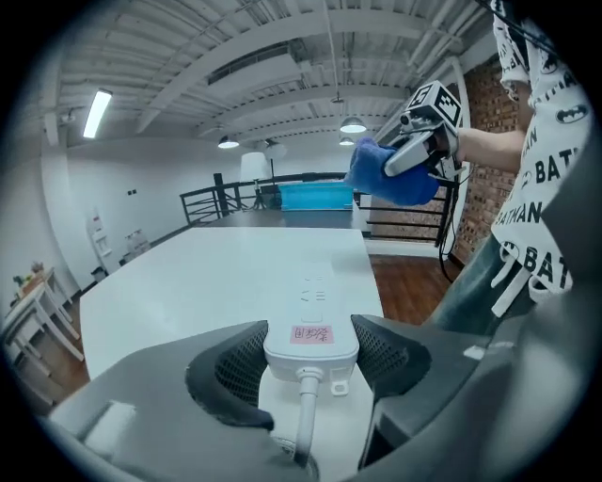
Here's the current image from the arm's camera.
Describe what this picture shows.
A gripper holds a white power strip with a pink label over a white table, while a person on the right uses another gripper to hold a blue cloth in a room with a brick wall.
Please identify which of the pink label seen at column 311, row 334 and the surface at column 236, row 281 is nearest the camera.
pink label seen at column 311, row 334
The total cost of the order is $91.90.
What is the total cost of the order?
The total cost of the order is $91.90.
What depth would a depth sensor at the camera report for the surface at column 191, row 234 in centimetres? Just the number.
53.8
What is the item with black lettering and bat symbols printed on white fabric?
It is a piece of clothing worn by a person.
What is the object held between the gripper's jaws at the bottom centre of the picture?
A white power strip
Camera distance of the surface at column 398, row 260 in centimetres? Just the number.
150.3
camera to the surface at column 205, row 175 distance pls
I need it in centimetres. Just the number.
355.1
